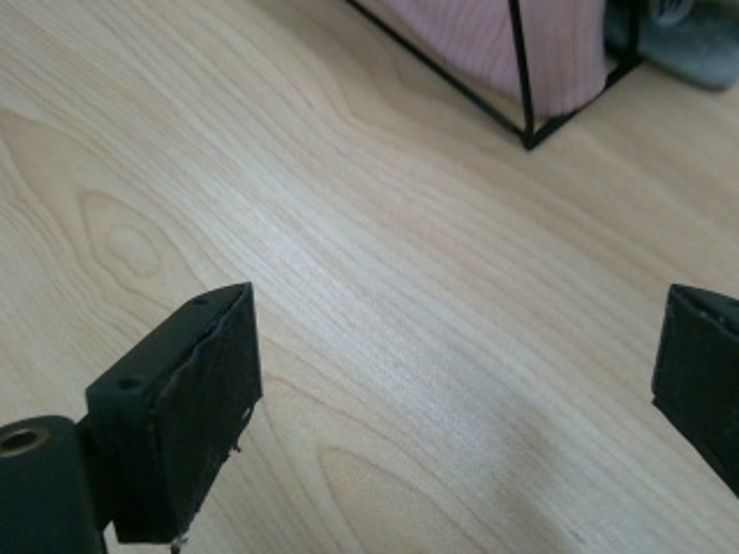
> Need to know if the surface at (285, 485) is further from the camera than the surface at (190, 492). Return a boolean.
true
> Would you say the surface at (680, 252) lies more than 7 centimetres from where the camera is? Return a boolean.
true
> Q: distance between the surface at (680, 252) and the surface at (497, 465), in centimetres? Roughly is fine. Number only.
10
> I need to know if the surface at (342, 185) is closer than 8 centimetres to the camera. Return a boolean.
false
